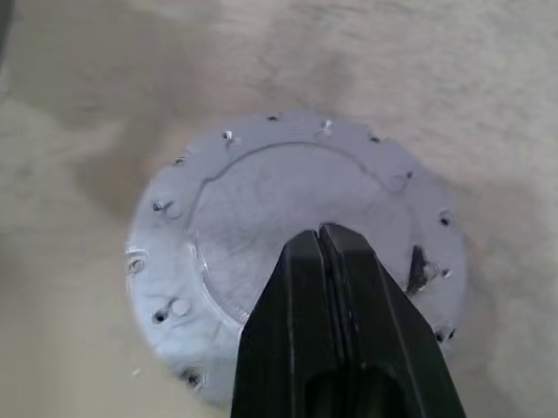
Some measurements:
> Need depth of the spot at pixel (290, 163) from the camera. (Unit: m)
Looks like 0.120 meters.
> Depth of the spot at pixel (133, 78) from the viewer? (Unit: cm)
Estimated at 18.5 centimeters.
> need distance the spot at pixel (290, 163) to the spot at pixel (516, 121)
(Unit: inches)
I get 4.4 inches.
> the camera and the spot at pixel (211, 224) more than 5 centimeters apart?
Yes.
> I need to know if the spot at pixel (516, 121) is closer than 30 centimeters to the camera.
Yes.
